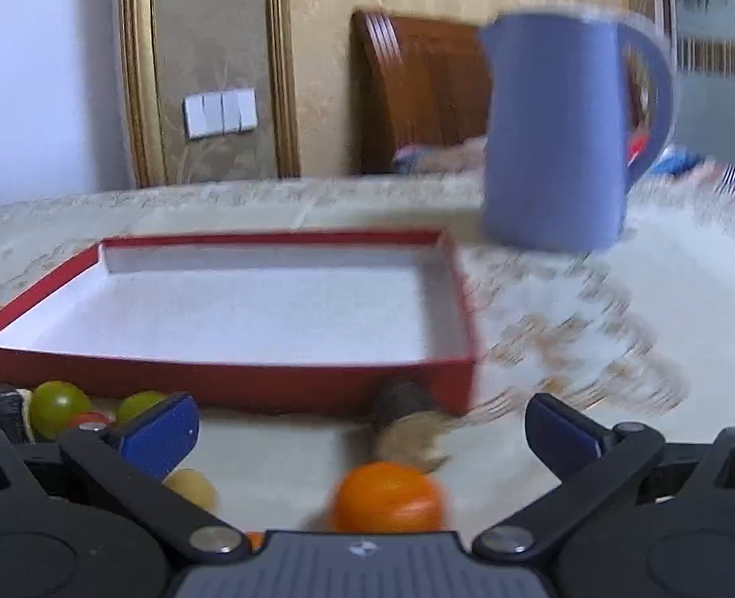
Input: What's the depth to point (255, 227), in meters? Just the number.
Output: 0.55
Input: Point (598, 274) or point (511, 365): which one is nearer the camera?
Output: point (511, 365)
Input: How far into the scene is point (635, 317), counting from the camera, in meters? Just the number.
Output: 0.33
